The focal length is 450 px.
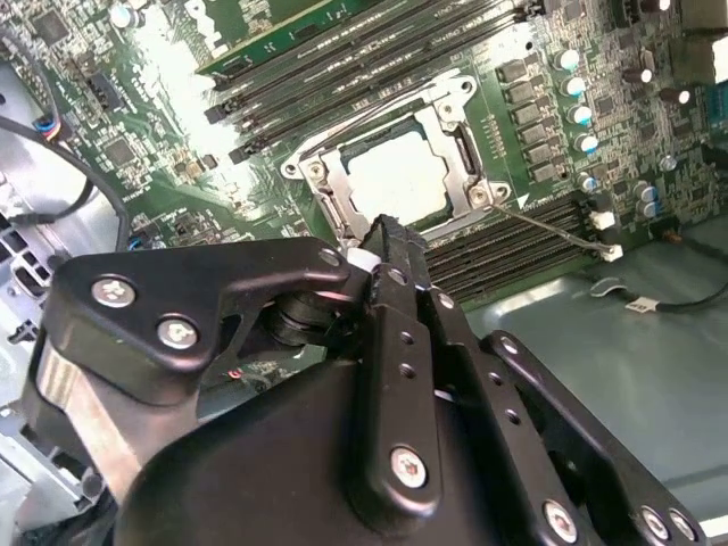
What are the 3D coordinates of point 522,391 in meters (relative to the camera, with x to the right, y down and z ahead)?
(0.038, 0.029, 0.107)

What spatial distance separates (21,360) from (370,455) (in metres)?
0.187

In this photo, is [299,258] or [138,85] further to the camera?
[138,85]

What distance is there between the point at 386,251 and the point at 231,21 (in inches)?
5.40

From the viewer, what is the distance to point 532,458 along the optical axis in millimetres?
74

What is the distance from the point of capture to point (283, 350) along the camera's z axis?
0.106 meters

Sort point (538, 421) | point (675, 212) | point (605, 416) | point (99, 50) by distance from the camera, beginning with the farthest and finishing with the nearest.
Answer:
point (675, 212) → point (99, 50) → point (605, 416) → point (538, 421)

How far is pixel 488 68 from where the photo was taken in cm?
20.8

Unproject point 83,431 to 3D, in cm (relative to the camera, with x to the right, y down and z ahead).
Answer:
(-4.2, 2.5, 6.8)

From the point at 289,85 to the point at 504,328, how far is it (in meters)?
0.168

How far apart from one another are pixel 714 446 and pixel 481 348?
0.343 ft

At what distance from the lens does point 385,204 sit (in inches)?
9.04

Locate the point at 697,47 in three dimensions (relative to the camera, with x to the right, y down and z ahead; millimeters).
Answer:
(141, -94, 187)

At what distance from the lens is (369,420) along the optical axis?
2.67 inches

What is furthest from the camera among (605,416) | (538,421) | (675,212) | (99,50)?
(675,212)

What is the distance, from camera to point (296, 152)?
22.5cm

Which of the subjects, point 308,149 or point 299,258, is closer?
point 299,258

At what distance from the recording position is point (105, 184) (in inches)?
8.83

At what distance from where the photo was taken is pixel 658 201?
23.7cm

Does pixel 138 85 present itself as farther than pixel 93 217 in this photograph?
No

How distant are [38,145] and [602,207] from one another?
0.291 metres

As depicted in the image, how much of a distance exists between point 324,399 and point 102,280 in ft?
0.132

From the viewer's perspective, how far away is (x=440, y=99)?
210mm
